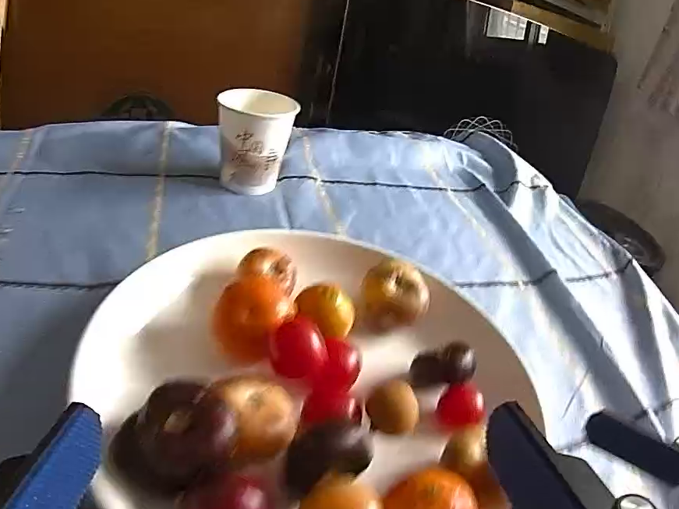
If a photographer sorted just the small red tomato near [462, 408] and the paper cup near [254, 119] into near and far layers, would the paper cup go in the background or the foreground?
The background.
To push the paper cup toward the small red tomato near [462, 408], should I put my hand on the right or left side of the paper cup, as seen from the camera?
Left.
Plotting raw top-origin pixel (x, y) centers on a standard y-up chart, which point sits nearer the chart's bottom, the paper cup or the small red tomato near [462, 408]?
The paper cup.
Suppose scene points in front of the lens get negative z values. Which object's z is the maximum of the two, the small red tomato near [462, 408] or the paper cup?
The small red tomato.
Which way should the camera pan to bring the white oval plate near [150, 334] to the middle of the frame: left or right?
Left.
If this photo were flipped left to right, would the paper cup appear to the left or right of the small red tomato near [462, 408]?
Right.
